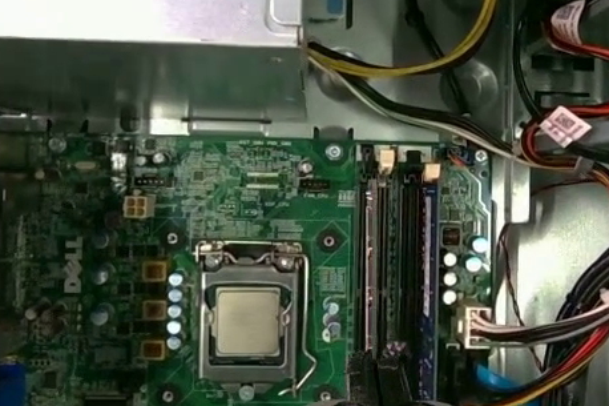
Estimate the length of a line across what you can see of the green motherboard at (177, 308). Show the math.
Real span ≈ 16.6 cm
Endpoints: (11, 308), (362, 308)
Span in pixels = 362 - 11 = 351 px
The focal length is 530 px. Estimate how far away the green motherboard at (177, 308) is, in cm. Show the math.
Distance = focal length * real span / span in pixels = 530 * 16.6 / 351 = 25.1 cm
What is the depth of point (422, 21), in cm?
27.1
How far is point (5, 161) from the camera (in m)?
0.233
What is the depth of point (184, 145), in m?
0.255
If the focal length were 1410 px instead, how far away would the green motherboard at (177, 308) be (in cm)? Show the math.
Distance = focal length * real span / span in pixels = 1410 * 16.6 / 351 = 66.7 cm
